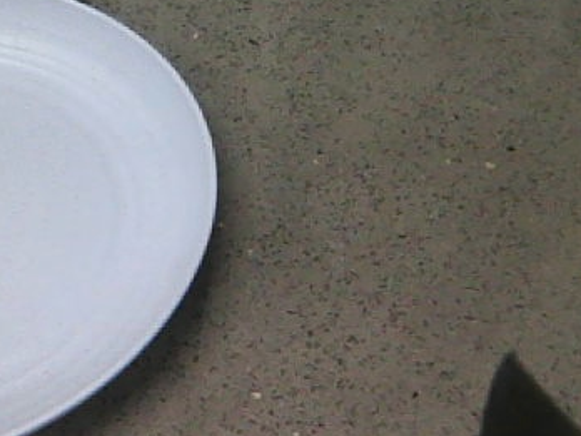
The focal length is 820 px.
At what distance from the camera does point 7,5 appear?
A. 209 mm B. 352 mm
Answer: B
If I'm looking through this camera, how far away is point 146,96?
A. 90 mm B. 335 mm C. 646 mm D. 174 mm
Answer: B
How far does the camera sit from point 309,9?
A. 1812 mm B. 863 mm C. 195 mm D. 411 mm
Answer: D
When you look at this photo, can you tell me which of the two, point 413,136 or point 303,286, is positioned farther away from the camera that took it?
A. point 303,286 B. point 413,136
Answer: B
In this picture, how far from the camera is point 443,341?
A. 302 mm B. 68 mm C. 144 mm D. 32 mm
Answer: A
